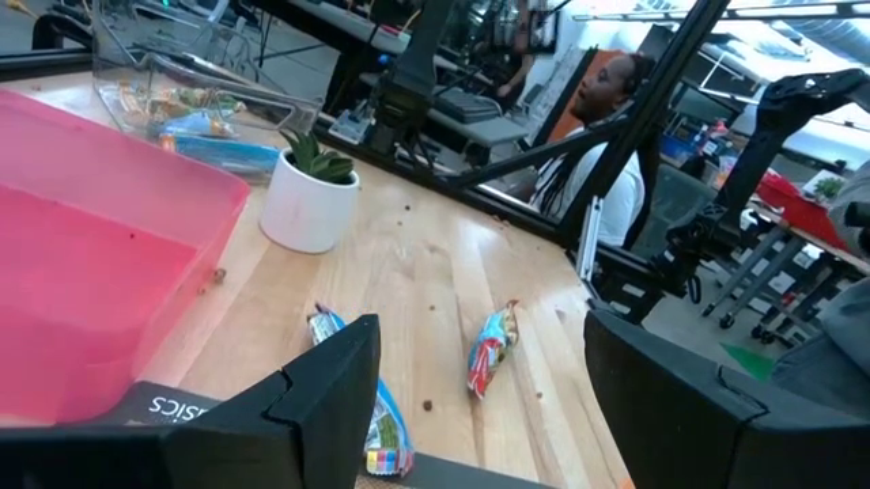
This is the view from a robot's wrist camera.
Operator: how far left right up down to get on the wrapper at (499, 333)
No need to be exact. Write numbers in words.
Robot: right by two inches, down by six inches
Operator: How far ahead, along the approach direction, is the wrapper at (499, 333) from the gripper fingers? No need to be exact. Write numbers in words.
Robot: nine inches
